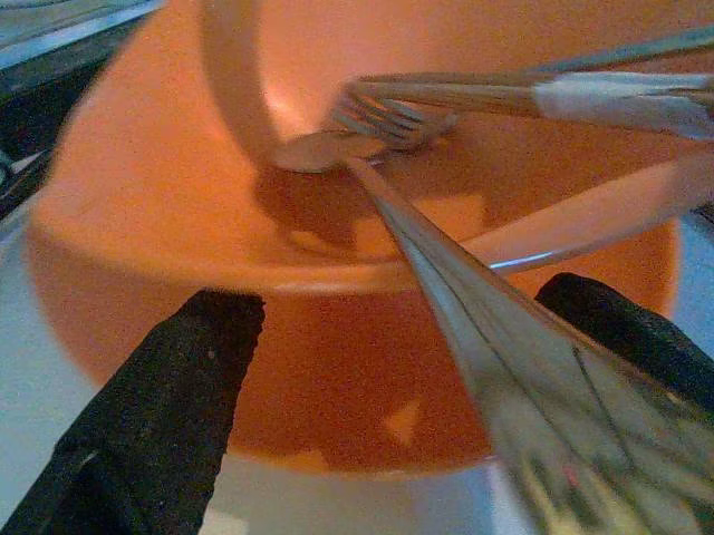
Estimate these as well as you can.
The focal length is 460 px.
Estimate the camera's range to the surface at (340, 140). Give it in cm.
17.3
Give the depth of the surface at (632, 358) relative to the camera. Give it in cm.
7.2
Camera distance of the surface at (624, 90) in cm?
7.1
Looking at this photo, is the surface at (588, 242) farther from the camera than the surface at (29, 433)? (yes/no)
no
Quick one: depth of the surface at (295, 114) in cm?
18.4
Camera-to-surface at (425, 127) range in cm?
16.2
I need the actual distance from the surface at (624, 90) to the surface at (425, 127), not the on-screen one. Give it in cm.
9.6
